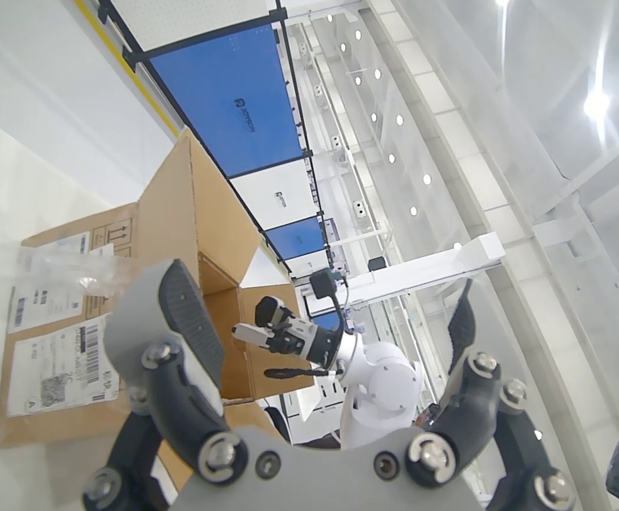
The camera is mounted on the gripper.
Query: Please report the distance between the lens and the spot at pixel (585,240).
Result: 3.76 metres.
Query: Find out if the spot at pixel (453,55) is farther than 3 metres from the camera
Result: Yes.
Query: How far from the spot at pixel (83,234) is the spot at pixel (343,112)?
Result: 8.74 metres.
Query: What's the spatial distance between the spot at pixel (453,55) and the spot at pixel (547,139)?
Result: 2.55 metres.
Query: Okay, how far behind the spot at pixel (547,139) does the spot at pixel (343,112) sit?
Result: 4.08 metres.
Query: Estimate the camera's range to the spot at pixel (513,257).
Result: 4.39 metres.
